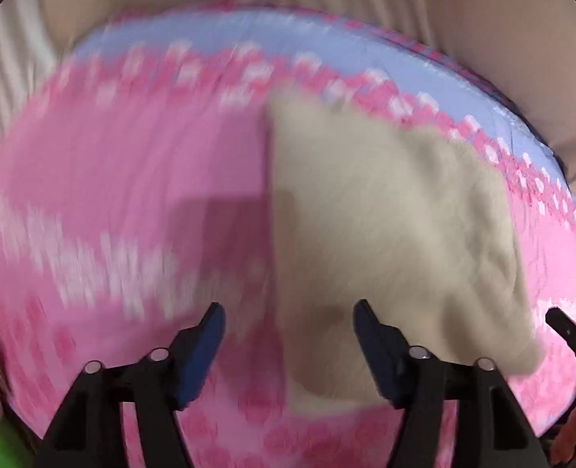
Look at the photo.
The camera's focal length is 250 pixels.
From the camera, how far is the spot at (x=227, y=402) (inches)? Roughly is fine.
Estimated at 6 inches.

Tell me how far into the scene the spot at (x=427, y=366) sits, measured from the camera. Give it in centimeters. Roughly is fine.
Roughly 6 centimeters from the viewpoint.

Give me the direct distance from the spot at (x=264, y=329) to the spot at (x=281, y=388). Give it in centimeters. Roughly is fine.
5 centimeters

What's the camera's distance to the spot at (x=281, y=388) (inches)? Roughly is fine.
It's 7 inches away.

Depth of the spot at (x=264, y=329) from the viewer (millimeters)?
The spot at (x=264, y=329) sits about 184 millimeters away.

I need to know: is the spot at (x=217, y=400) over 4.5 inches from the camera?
yes

